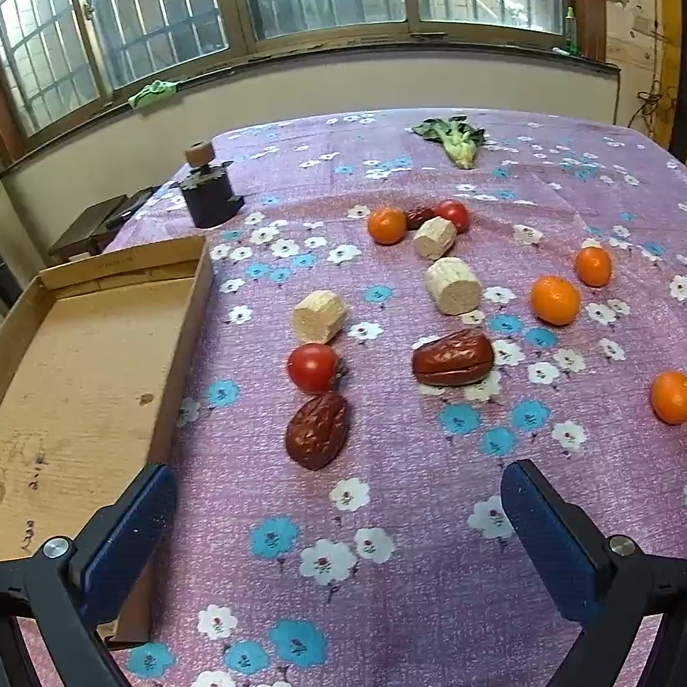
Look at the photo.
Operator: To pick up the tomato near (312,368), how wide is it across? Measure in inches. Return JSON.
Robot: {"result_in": 1.2}
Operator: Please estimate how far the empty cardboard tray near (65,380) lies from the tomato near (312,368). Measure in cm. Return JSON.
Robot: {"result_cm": 20.7}
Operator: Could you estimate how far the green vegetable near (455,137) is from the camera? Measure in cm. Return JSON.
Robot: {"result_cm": 43.4}
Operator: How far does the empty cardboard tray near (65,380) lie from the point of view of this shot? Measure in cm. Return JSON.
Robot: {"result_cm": 24.9}
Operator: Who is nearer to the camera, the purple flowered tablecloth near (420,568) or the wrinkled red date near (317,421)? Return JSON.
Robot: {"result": "purple flowered tablecloth"}
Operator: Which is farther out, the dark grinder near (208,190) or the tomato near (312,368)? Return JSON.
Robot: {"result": "dark grinder"}
